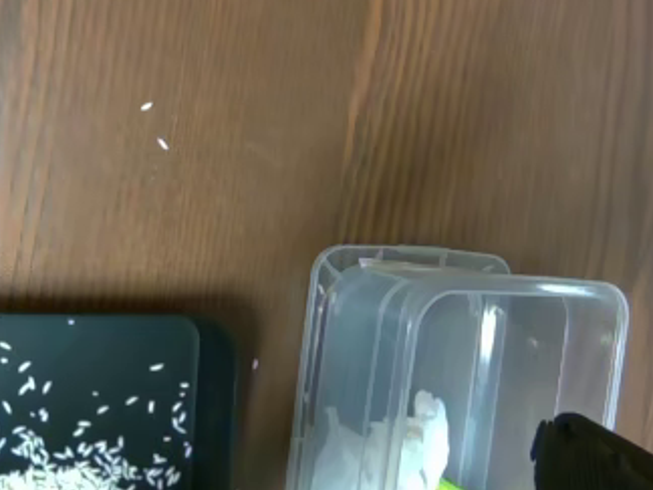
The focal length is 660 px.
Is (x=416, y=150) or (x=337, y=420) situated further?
(x=416, y=150)

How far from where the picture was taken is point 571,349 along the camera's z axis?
0.384 m

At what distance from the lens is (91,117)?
0.326m

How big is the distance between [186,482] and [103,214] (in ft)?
0.529

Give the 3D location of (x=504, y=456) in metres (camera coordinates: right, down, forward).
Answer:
(0.110, 0.132, 0.428)

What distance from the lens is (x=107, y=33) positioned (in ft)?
1.063

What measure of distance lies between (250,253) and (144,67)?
11.8cm

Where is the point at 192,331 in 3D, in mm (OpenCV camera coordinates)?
(-75, 48, 360)

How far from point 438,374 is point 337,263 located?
0.345 feet

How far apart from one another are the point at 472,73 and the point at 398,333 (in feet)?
0.650

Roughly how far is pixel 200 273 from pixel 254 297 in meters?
0.036

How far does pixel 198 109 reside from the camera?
35.0 centimetres

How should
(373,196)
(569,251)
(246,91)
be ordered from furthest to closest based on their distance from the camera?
(569,251) > (373,196) > (246,91)

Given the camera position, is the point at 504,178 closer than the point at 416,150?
No

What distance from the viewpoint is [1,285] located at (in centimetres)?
31.7

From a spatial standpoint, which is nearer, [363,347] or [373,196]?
[363,347]

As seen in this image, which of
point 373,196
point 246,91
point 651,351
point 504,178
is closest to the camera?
point 246,91

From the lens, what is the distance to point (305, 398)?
0.398 meters

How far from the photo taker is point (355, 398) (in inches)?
14.02

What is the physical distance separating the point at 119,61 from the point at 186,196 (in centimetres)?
8.0

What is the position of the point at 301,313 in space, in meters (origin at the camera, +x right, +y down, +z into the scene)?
(-0.016, 0.041, 0.394)

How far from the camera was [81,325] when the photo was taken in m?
0.333

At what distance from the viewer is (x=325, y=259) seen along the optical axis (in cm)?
39.2
